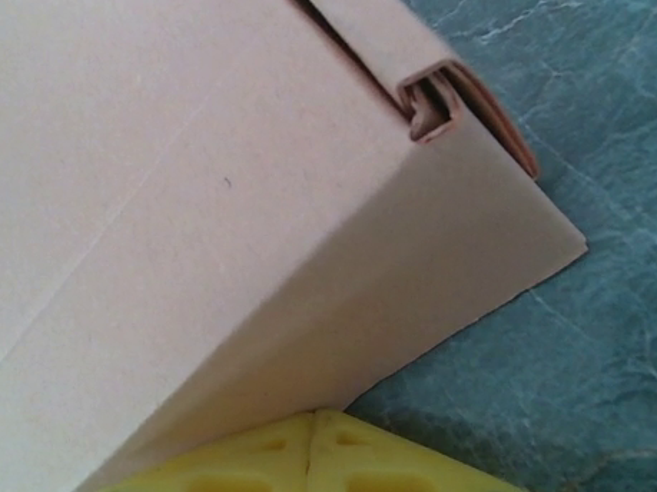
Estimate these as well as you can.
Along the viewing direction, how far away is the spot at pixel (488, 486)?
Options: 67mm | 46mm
67mm
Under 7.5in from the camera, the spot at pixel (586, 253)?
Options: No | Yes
Yes
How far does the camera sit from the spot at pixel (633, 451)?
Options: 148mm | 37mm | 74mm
74mm
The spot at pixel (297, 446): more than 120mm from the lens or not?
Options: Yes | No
No
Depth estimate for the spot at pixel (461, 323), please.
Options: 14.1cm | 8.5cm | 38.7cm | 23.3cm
8.5cm
